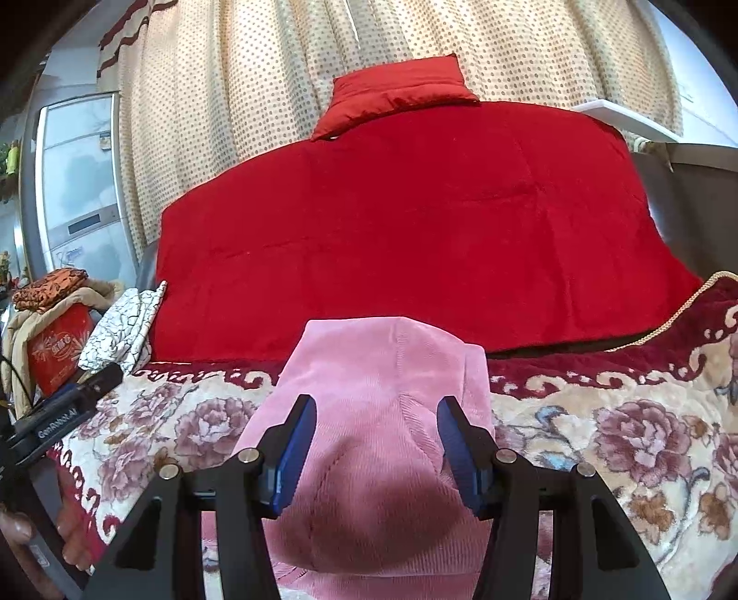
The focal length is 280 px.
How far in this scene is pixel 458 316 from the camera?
0.423 metres

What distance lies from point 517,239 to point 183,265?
2.684ft

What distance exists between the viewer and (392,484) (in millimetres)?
124

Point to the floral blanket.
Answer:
(622, 434)

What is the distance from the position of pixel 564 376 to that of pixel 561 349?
3.08 inches

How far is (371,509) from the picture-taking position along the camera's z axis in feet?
0.370

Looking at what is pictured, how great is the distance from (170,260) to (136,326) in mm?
228

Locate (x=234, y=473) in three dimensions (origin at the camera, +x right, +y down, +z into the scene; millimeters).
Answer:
(-39, 41, 64)

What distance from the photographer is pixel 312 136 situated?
57.2 cm

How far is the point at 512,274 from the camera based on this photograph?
1.314 feet

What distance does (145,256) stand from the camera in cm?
91.6

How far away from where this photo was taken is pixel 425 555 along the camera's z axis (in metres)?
0.094

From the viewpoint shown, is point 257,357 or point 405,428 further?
point 257,357

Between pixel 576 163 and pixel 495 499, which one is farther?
pixel 576 163

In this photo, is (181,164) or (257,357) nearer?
(257,357)

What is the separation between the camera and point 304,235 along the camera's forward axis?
0.541 m

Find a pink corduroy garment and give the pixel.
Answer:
(382, 415)

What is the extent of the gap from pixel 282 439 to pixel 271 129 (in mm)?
996

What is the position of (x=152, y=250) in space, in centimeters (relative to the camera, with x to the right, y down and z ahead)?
(-93.0, -31.4, 89.5)
